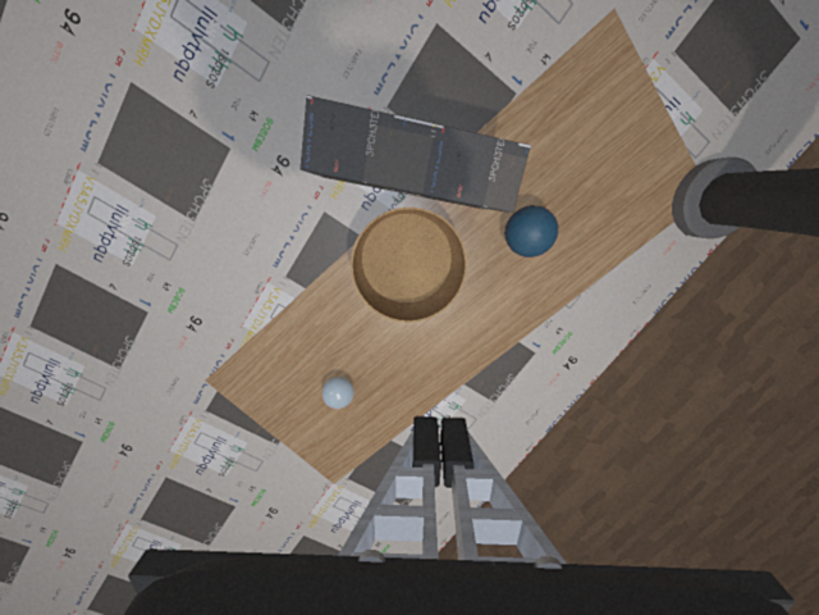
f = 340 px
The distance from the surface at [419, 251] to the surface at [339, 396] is 20 centimetres.
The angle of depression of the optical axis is 72°.
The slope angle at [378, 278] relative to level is 0°.
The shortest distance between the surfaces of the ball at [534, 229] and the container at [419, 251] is 5 centimetres.
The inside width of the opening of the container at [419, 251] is 12 centimetres.
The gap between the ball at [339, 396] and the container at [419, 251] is 11 centimetres.
